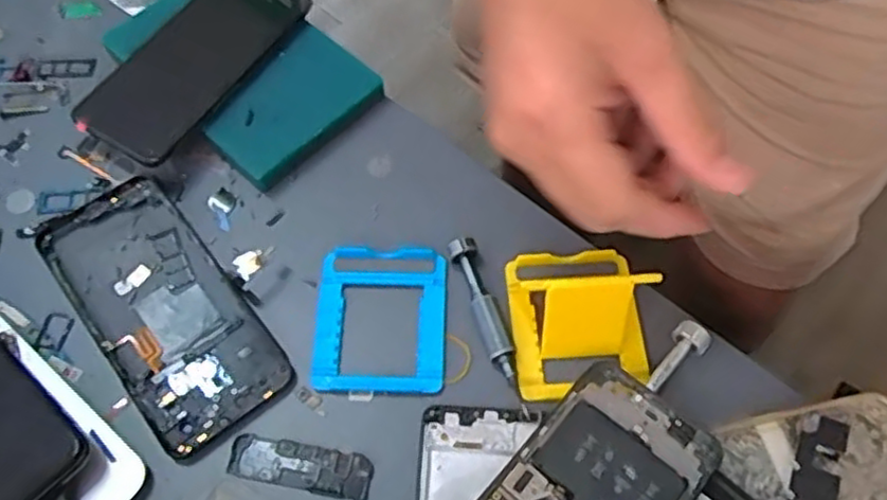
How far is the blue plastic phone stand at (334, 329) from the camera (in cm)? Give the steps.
Opposite edges: (370, 248), (370, 393)
Real size parallel to the image plane ≈ 8.1 cm
Size in the image = 393 − 248 = 145 px
Focal length ≈ 730 px
Depth = focal length × real size ÷ size in the image = 730 × 8.1 ÷ 145 = 40.8 cm
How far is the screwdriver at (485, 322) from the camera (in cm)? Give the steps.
Opposite edges: (459, 237), (514, 389)
Real size parallel to the image plane ≈ 8.9 cm
Size in the image = √((514 − 459)² + (389 − 237)²) = 162 px
Depth = focal length × real size ÷ size in the image = 730 × 8.9 ÷ 162 = 40.1 cm
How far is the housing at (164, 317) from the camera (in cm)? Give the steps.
Opposite edges: (87, 202), (235, 424)
Real size parallel to the image plane ≈ 15.0 cm
Size in the image = √((235 − 87)² + (424 − 202)²) = 267 px
Depth = focal length × real size ÷ size in the image = 730 × 15.0 ÷ 267 = 41.0 cm
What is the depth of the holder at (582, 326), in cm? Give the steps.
Opposite edges: (504, 279), (662, 279)
Real size parallel to the image plane ≈ 8.3 cm
Size in the image = 662 − 504 = 158 px
Depth = focal length × real size ÷ size in the image = 730 × 8.3 ÷ 158 = 38.3 cm
